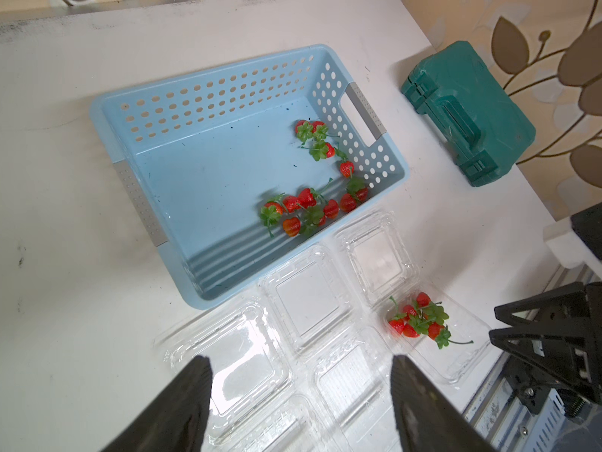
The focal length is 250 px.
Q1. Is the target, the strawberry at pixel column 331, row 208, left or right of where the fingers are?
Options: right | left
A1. right

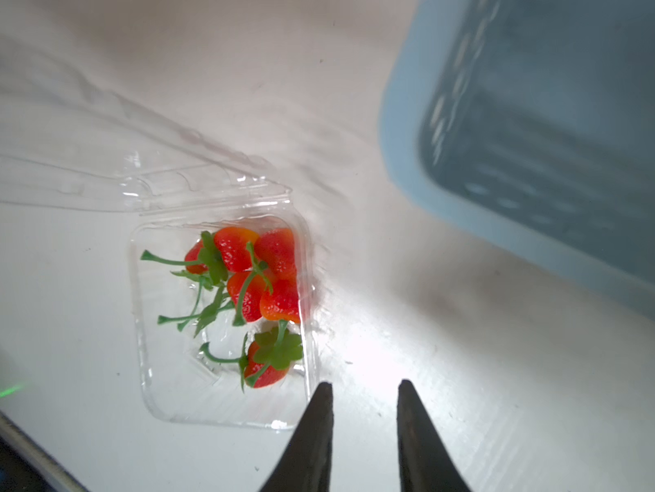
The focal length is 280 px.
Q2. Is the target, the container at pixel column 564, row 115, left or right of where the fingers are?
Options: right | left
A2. right

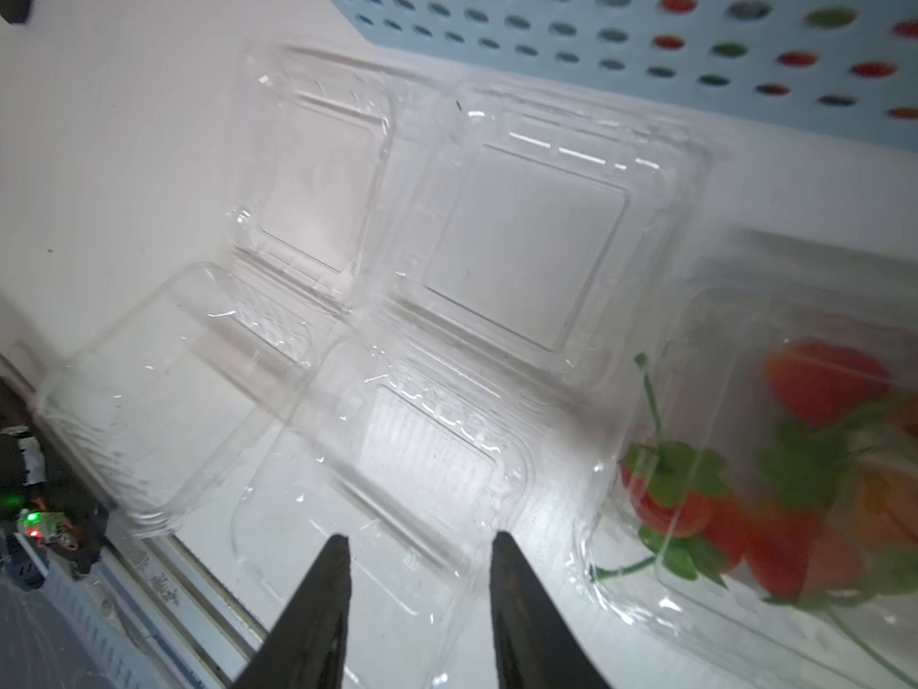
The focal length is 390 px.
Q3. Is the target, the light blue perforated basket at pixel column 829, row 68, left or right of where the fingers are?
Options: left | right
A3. right

